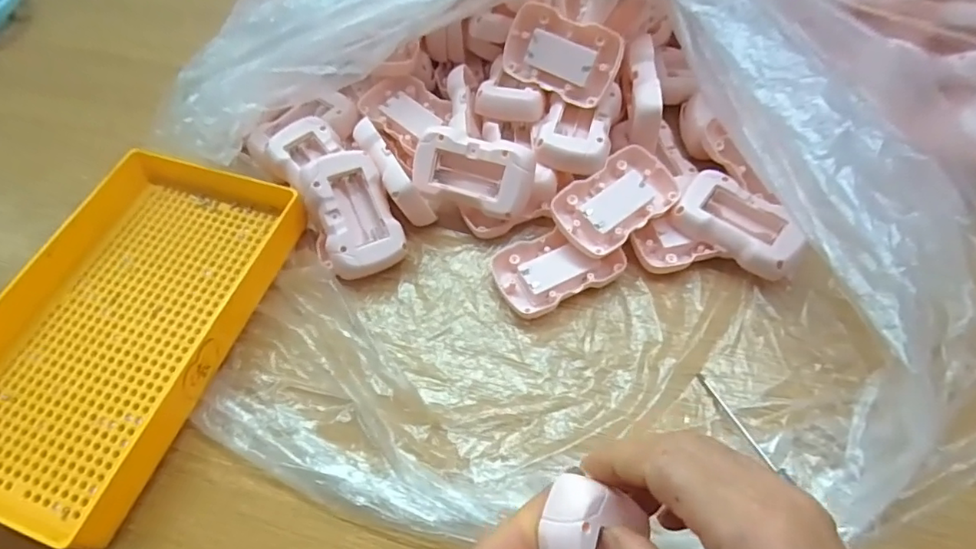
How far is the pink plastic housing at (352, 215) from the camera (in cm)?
38.8
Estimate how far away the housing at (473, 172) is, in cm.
39.5
